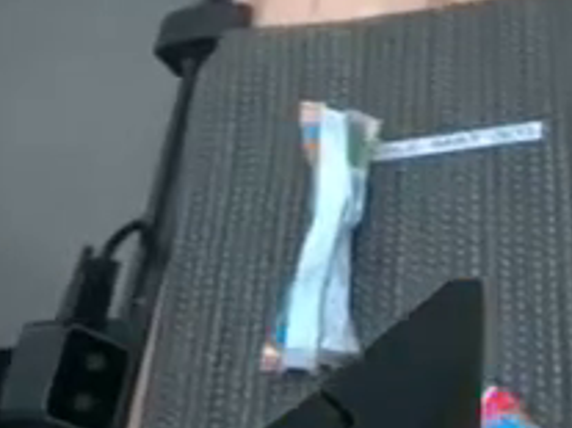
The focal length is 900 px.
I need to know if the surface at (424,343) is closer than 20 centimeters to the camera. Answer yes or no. Yes.
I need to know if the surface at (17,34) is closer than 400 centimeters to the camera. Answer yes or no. Yes.
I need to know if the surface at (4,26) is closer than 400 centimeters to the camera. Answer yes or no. Yes.
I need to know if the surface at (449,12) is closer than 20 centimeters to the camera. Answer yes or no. No.
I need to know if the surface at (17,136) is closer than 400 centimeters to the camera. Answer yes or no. Yes.
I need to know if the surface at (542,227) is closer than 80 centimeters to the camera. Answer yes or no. Yes.
